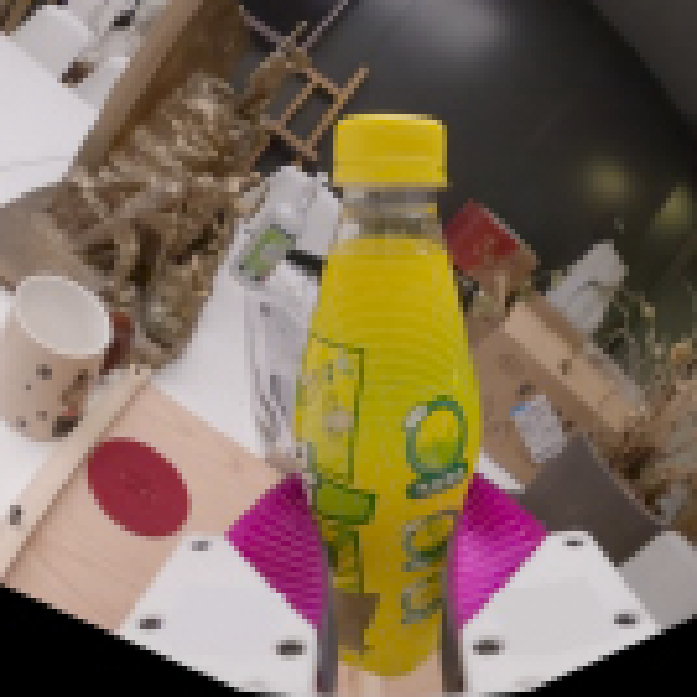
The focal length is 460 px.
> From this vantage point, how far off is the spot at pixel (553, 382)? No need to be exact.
33in.
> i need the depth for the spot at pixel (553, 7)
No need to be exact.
75in.
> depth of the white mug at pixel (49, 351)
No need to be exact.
10in.
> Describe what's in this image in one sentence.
A gripper with magenta fingers holds a capped drink bottle over a cluttered table with a mug, a wooden board and cardboard boxes around it.
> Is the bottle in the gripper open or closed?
closed, cap on
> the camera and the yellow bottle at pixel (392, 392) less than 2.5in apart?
No.
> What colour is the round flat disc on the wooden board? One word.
Red
